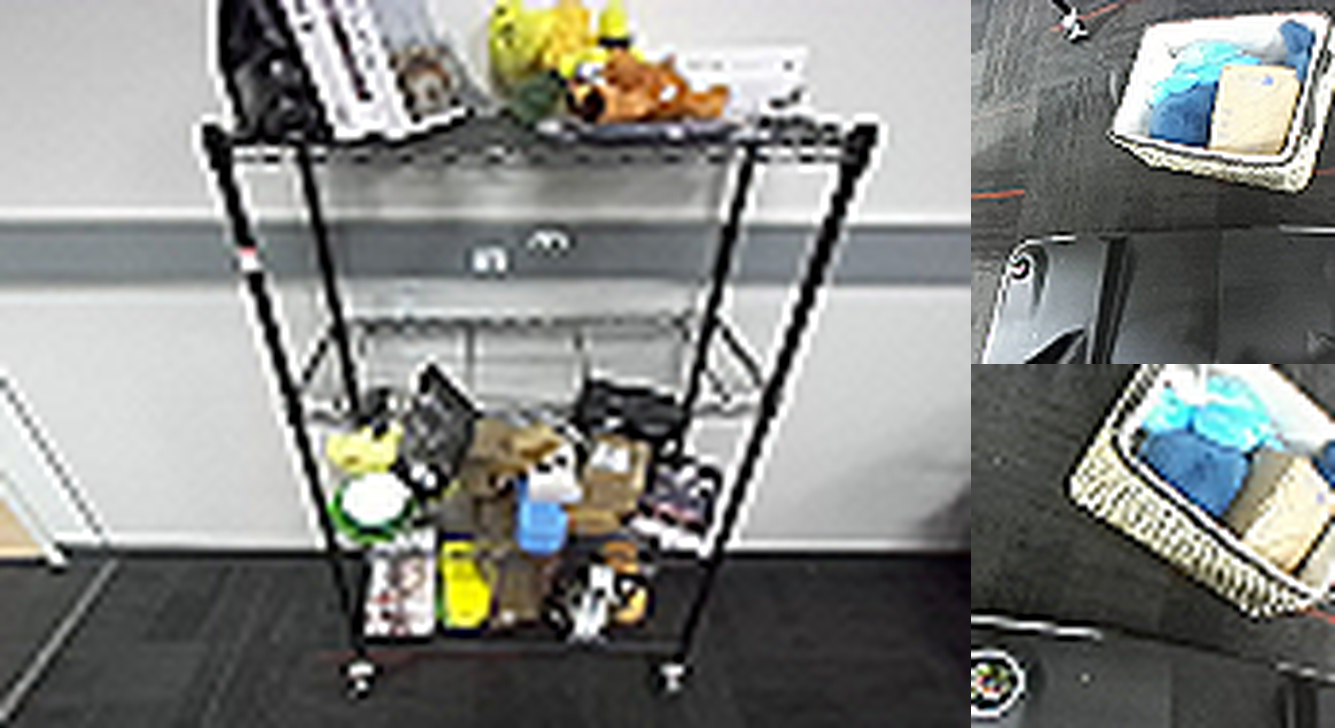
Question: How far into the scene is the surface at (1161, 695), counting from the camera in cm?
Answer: Approximately 51 cm.

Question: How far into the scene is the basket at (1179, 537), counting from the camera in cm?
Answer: Approximately 75 cm.

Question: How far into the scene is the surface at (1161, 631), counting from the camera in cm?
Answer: Approximately 82 cm.

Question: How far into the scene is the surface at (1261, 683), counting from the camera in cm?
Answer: Approximately 60 cm.

